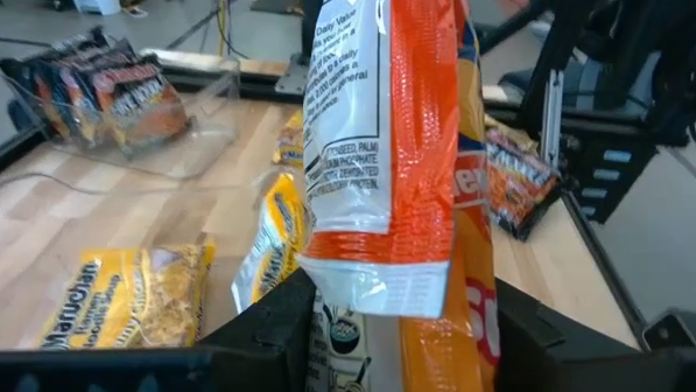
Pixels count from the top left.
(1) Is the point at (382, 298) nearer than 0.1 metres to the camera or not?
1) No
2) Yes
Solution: 2) Yes
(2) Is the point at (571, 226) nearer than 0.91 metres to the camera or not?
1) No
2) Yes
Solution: 2) Yes
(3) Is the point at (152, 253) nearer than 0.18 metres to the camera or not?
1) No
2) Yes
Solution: 1) No
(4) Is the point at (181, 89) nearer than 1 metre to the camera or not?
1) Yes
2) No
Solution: 1) Yes
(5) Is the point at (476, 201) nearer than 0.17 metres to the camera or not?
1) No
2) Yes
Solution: 2) Yes
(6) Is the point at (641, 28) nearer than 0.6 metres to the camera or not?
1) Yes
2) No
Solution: 2) No
